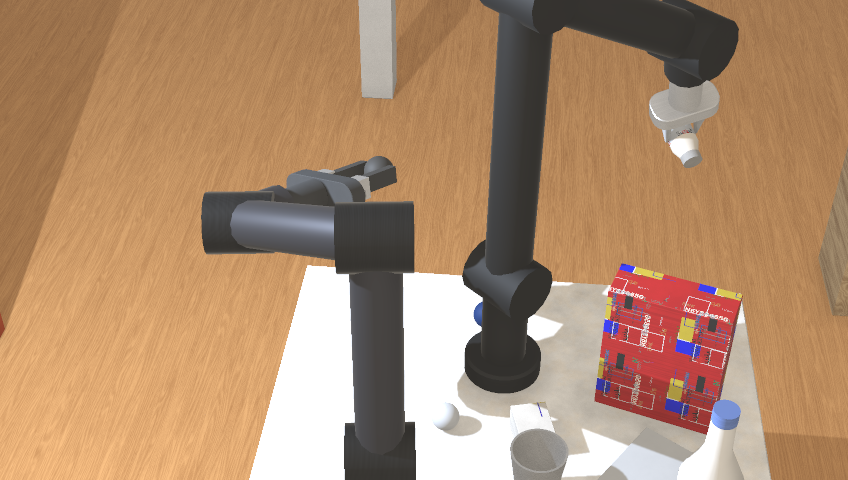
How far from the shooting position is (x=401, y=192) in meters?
3.318

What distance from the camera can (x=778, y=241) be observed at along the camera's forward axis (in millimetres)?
3154

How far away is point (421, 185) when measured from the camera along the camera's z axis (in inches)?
131.64

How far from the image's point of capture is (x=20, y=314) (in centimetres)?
292.7

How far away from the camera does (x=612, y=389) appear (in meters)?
1.738

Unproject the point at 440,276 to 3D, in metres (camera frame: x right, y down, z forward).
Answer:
(0.027, 0.060, 1.986)

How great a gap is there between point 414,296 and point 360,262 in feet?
2.109

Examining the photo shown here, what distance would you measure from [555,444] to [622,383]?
172 millimetres

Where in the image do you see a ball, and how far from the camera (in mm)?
(445, 416), 1697 mm

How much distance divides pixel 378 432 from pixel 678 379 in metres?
0.471

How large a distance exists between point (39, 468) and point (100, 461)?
126 millimetres

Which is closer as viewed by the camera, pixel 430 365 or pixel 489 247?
pixel 489 247

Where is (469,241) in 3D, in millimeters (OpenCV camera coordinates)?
(118, 4, 3151)

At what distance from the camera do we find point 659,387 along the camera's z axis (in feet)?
5.574

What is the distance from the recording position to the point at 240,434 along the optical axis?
103.40 inches

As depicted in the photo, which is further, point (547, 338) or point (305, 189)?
point (547, 338)

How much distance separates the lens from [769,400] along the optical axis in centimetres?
270.9

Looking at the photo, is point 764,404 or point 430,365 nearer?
point 430,365
